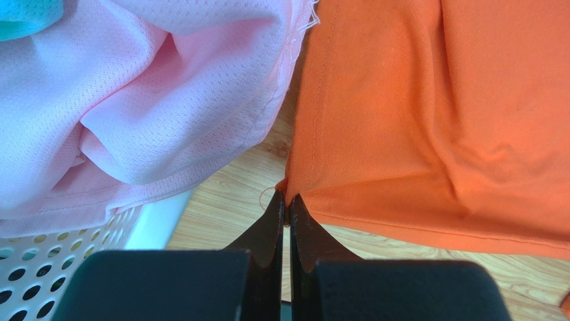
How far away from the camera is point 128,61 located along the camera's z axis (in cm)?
7.9

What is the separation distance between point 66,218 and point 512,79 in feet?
0.932

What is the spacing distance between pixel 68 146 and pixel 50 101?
0.021 m

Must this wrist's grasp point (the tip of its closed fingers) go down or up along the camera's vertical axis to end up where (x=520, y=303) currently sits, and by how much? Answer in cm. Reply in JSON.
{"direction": "down", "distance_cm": 12.7}

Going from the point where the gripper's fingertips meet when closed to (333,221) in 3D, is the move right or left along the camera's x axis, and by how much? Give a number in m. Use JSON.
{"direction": "right", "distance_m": 0.032}

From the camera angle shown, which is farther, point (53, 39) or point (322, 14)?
point (322, 14)

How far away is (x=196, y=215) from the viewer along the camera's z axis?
7.55 inches

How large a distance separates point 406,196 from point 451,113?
0.066 meters

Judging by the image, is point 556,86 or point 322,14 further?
point 556,86

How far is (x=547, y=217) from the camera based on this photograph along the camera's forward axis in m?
0.245

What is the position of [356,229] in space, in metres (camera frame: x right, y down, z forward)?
(0.051, 0.050, 0.216)

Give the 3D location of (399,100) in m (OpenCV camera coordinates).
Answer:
(0.071, -0.040, 0.186)

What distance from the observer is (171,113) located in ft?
0.242

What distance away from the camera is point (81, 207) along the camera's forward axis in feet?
0.483

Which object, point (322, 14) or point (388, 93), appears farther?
point (388, 93)

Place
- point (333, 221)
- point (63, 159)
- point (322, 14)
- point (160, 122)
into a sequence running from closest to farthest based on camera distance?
point (160, 122), point (63, 159), point (322, 14), point (333, 221)

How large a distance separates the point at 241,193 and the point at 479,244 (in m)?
0.201

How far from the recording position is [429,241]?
0.759 feet

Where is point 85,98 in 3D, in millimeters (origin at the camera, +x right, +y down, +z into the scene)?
(-58, -19, 82)

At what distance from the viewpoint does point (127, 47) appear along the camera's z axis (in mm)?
79

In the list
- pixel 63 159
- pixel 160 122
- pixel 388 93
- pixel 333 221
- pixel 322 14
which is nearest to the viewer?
pixel 160 122

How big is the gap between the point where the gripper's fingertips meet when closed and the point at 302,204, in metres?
0.026

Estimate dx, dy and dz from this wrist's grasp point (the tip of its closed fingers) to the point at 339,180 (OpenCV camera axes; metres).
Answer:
(0.034, -0.008, 0.040)

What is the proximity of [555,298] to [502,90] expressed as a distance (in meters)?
0.260

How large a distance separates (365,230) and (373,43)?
0.427 feet

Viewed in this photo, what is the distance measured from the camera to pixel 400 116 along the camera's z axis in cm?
19.0

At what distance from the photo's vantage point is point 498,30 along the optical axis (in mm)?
182
